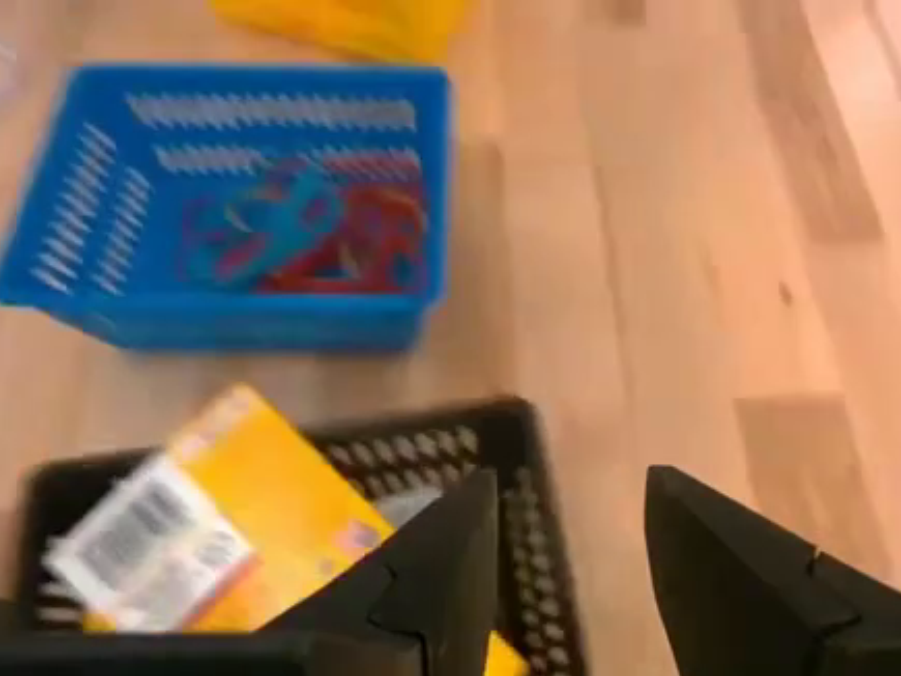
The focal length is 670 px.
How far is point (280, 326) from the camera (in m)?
0.246
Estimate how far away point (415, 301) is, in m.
0.225
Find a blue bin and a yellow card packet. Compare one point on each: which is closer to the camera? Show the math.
Blue bin: pixel (170, 131), depth: about 29.0 cm
Yellow card packet: pixel (230, 527), depth: about 18.5 cm
Depths: 18.5 < 29.0
Closer: yellow card packet
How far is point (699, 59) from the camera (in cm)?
36.1
